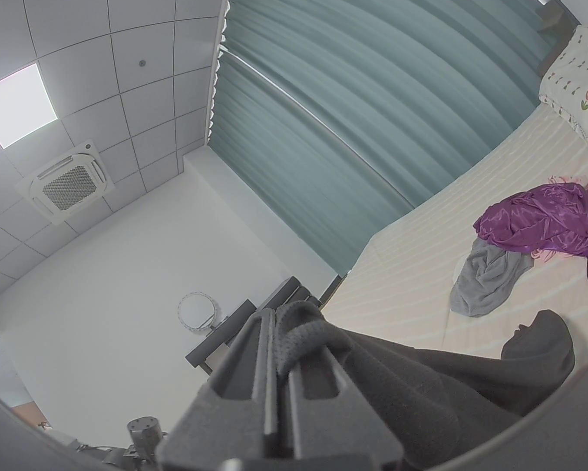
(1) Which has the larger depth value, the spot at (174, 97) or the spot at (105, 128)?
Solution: spot at (174, 97)
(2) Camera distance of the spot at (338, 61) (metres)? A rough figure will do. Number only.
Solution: 1.4
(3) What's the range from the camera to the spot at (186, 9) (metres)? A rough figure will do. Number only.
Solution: 1.2
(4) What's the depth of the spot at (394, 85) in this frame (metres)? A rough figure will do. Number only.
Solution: 1.3
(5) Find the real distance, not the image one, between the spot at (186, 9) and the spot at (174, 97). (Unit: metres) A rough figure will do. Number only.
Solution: 1.0
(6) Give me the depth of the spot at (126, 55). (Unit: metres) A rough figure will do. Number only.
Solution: 1.2
